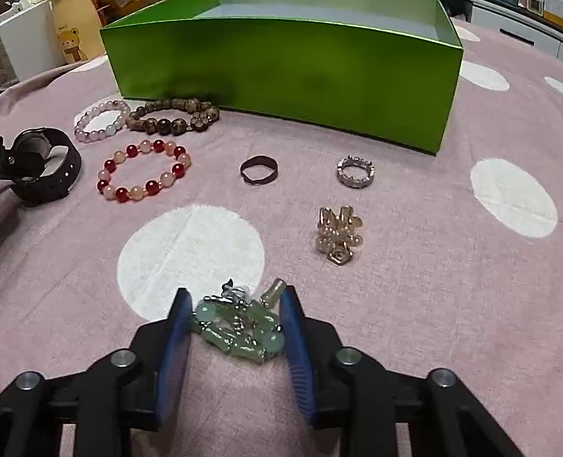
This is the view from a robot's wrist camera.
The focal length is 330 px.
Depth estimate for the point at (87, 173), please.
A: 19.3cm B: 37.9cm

A: 19.3cm

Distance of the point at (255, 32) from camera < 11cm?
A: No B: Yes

A: No

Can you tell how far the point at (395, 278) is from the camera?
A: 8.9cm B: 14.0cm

B: 14.0cm

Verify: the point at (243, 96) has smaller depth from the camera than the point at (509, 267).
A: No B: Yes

A: No

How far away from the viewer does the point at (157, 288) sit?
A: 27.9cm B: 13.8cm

B: 13.8cm

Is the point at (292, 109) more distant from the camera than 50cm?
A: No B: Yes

A: No

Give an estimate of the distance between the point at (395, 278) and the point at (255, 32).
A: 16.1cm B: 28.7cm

A: 16.1cm

